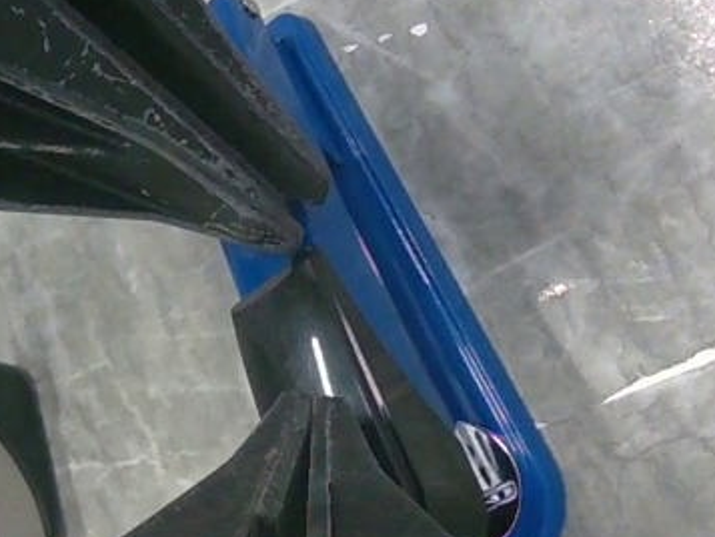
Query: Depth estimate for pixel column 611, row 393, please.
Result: The camera is 18.0 centimetres from pixel column 611, row 393.
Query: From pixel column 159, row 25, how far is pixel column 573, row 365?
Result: I'd say 10.8 centimetres.
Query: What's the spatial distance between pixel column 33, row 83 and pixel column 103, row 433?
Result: About 16.3 centimetres, straight-line.
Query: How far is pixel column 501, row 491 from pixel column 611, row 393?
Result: Around 3.1 centimetres.
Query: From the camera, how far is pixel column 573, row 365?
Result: The depth is 18.5 centimetres.
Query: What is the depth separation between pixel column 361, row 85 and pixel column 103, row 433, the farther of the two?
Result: Looks like 4.0 centimetres.
